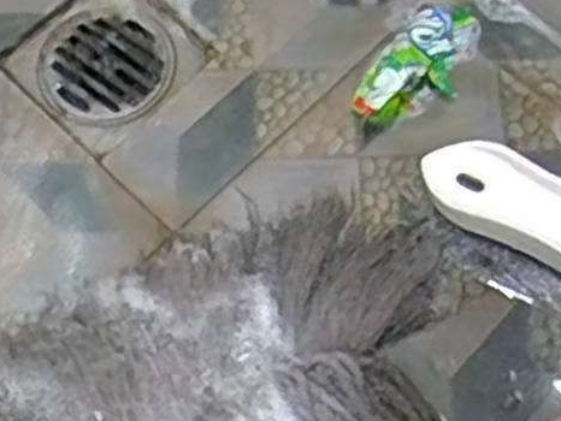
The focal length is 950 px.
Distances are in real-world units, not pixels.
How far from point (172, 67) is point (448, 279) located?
259 mm

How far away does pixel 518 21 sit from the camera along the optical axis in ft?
2.290

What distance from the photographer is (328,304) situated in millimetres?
617

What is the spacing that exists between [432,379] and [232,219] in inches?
6.76

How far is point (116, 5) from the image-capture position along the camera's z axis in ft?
2.398

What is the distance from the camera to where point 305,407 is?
58.9 cm

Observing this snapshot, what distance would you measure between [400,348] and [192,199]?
17.7 centimetres

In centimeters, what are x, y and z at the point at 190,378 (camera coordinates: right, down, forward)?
(-5.4, 10.3, 59.9)

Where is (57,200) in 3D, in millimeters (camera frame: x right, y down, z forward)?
(-152, -8, 671)

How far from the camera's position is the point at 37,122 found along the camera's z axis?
0.695 metres

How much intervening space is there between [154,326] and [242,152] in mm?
140

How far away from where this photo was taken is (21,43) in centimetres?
72.3

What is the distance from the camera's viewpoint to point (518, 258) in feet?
2.021

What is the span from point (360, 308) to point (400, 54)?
17.4 cm

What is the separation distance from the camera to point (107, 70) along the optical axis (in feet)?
2.365

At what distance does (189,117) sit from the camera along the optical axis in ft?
2.252

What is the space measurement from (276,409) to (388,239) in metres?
0.137

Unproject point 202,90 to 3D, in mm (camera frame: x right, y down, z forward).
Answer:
(-56, -87, 697)
